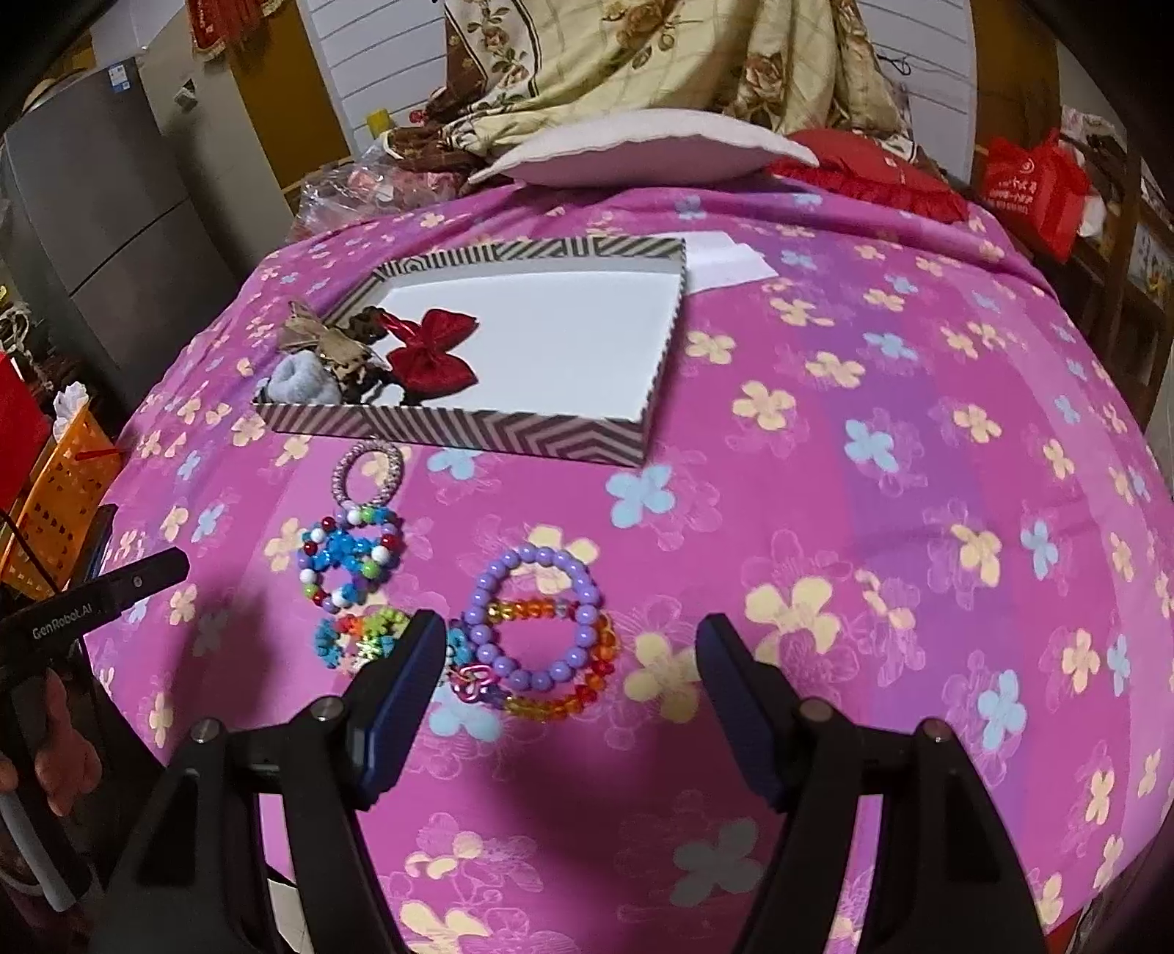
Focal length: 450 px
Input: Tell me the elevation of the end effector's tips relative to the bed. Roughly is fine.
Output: The tips are 3 inches up.
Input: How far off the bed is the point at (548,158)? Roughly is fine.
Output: It's 3 inches up.
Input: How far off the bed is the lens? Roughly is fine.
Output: It's 8 inches up.
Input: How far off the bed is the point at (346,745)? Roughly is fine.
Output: It's 5 inches up.
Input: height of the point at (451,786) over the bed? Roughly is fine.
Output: It's 0 inches up.
